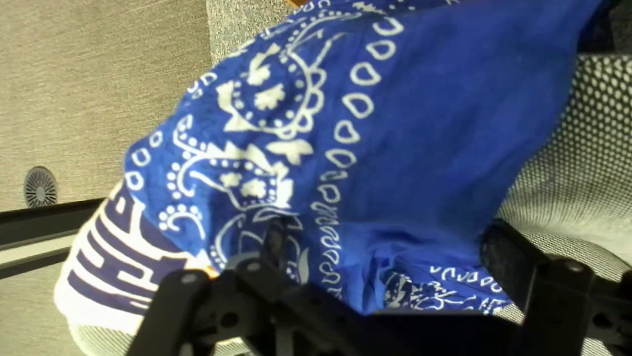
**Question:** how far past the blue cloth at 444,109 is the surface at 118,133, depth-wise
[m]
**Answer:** 1.240 m.

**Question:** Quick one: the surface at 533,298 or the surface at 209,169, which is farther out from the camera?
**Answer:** The surface at 209,169.

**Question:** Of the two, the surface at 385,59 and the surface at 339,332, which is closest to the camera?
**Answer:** The surface at 339,332.

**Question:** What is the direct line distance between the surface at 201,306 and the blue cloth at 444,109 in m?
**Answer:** 0.094 m.

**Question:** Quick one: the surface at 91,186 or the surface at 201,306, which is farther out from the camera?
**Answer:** The surface at 91,186.

